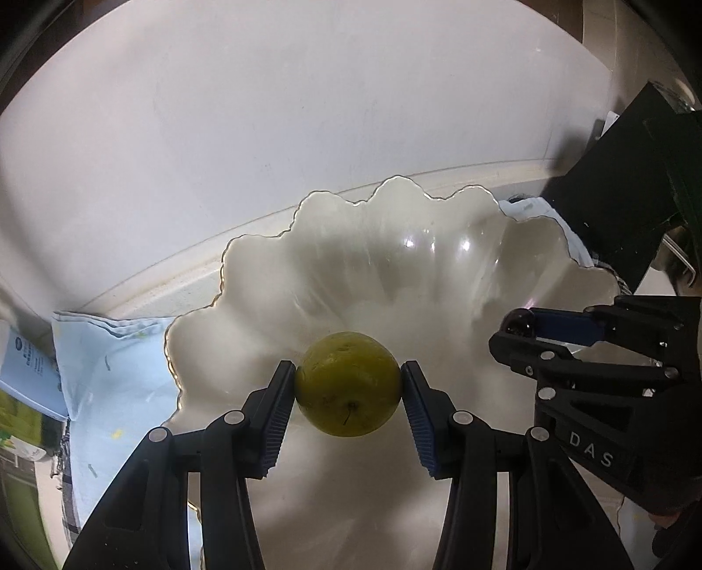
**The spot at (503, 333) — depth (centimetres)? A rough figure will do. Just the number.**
13

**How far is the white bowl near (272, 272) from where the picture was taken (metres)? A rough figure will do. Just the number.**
0.16

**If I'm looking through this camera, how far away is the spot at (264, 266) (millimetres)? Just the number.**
160

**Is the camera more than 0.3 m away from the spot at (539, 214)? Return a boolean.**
False

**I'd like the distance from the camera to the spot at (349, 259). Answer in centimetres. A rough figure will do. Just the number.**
18

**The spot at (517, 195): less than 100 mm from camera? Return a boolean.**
False

